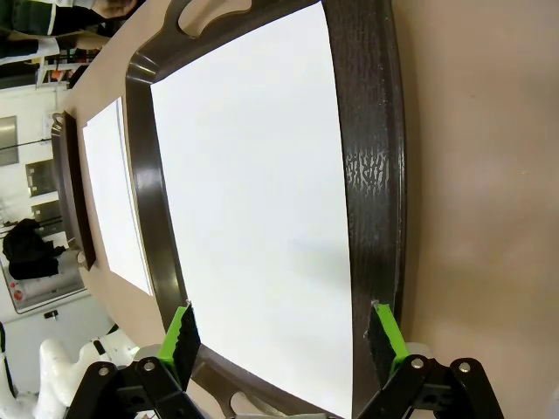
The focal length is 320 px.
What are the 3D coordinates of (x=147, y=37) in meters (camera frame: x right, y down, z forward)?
(-0.156, -0.209, 0.298)

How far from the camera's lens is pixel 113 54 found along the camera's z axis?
1.230 feet

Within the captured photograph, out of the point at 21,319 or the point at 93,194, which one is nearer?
the point at 93,194

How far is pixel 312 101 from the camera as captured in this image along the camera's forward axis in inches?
6.67

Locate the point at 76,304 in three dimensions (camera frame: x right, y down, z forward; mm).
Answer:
(-3013, 1247, 3801)

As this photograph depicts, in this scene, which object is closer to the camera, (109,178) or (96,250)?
(109,178)

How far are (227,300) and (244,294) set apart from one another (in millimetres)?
31

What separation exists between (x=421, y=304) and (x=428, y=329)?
0.055ft

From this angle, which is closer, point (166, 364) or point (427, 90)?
point (166, 364)

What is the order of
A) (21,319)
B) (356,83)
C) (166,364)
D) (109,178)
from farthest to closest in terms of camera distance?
(21,319)
(109,178)
(356,83)
(166,364)

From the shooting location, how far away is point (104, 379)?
8.1cm

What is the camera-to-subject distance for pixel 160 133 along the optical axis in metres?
0.296

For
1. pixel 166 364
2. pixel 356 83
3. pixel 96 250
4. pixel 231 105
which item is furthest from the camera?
pixel 96 250

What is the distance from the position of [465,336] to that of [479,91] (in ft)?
0.416

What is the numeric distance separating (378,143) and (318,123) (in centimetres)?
3.8

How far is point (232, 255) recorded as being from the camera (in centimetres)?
25.7

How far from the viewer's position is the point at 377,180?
155 millimetres

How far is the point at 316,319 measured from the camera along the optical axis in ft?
0.678

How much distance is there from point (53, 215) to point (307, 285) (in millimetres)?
4495

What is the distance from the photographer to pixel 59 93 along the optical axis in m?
3.300

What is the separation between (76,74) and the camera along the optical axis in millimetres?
2325

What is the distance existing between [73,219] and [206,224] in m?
0.730

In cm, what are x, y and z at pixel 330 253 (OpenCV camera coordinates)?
(2.9, 2.1, 18.6)
